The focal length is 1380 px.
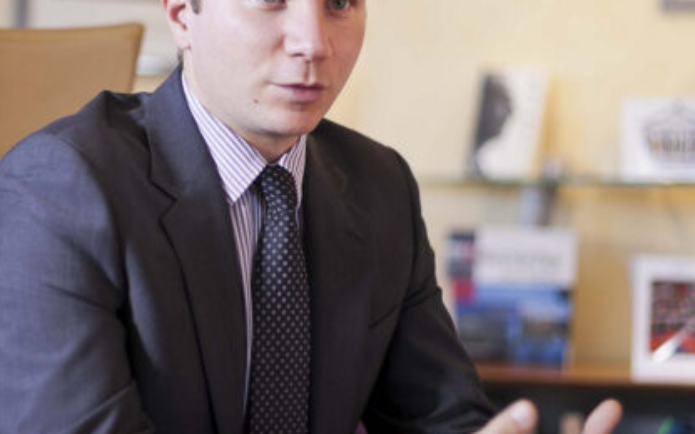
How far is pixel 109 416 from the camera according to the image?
1.20 m

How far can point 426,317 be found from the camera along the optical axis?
1597mm

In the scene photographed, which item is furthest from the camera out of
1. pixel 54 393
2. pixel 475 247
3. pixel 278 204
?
pixel 475 247

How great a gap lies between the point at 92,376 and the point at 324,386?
31cm

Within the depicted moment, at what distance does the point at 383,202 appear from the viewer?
5.33ft

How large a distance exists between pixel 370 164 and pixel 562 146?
5.32ft

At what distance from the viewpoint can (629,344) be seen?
10.4 ft

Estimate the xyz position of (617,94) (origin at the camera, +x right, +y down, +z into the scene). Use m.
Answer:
(0.62, -0.28, 3.18)

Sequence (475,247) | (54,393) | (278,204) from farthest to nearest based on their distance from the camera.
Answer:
(475,247)
(278,204)
(54,393)

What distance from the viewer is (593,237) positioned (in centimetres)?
320

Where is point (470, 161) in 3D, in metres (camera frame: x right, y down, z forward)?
(0.28, -0.13, 3.19)

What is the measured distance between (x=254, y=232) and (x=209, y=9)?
0.80ft

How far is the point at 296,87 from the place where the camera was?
4.52 ft

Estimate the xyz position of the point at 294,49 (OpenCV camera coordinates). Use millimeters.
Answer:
(-52, -166, 1359)

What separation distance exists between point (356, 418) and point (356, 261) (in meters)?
0.17

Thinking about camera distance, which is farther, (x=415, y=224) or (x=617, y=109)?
(x=617, y=109)

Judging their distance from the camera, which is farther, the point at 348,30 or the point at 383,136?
the point at 383,136

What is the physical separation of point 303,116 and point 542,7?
1.93 metres

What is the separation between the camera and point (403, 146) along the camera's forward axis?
3.28m

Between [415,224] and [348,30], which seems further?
[415,224]

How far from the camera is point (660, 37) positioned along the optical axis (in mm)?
3158

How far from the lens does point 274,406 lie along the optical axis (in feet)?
4.62

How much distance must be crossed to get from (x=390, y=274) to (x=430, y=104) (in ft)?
5.75
